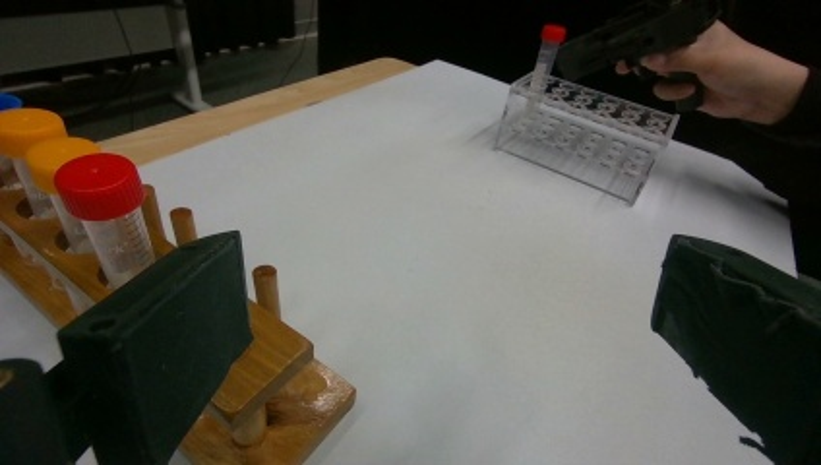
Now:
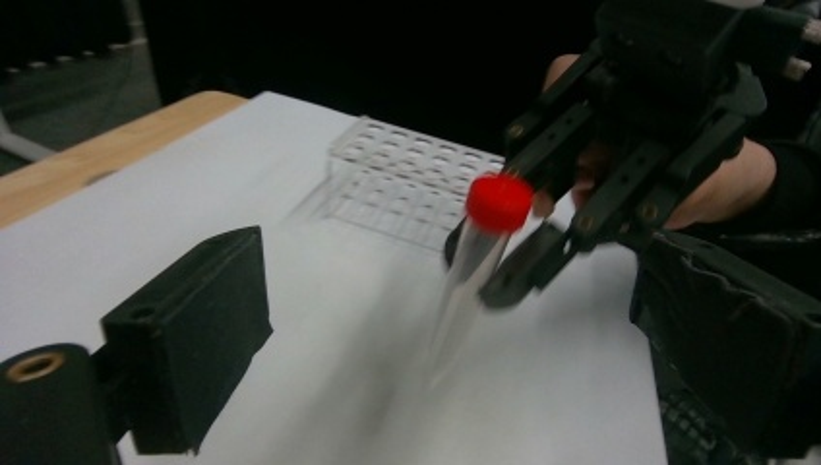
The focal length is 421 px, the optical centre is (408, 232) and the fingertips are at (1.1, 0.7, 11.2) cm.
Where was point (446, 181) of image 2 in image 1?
[609, 124]
